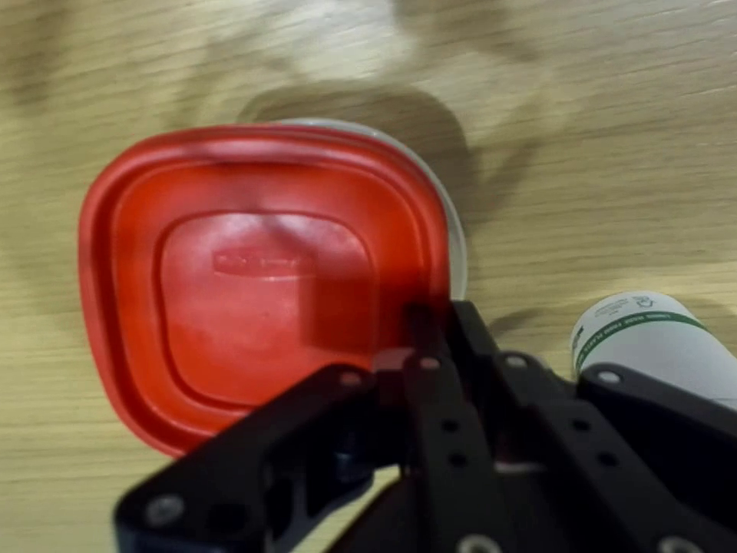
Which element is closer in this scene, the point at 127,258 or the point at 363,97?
the point at 127,258

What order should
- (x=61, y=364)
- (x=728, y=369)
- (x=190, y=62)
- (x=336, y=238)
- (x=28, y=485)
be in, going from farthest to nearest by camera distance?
(x=28, y=485) > (x=61, y=364) > (x=190, y=62) > (x=728, y=369) > (x=336, y=238)

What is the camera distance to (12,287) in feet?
1.077

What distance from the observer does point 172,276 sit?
174 mm

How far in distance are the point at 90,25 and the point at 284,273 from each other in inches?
6.79

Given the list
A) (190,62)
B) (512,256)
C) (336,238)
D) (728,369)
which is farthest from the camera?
(512,256)

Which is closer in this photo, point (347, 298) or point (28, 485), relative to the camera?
point (347, 298)

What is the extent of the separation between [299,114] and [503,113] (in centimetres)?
9.3

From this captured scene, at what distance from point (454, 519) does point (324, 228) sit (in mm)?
105

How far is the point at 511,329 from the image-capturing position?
318 millimetres

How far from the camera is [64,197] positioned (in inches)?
11.63

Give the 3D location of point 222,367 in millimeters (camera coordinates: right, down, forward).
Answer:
(-49, 30, 185)

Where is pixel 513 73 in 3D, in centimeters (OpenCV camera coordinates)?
(6.3, -8.9, 25.0)

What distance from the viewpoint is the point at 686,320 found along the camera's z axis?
0.271 m

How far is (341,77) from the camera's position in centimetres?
25.6

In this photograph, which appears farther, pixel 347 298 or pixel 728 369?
pixel 728 369

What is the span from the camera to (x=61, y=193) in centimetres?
29.4

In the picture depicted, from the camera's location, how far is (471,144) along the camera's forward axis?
267 millimetres

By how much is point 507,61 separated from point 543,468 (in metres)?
0.197

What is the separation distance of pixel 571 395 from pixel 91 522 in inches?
17.75

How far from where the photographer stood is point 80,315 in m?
0.336

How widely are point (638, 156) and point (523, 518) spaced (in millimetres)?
223

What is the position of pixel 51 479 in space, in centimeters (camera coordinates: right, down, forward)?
(-24.4, 15.6, 41.9)
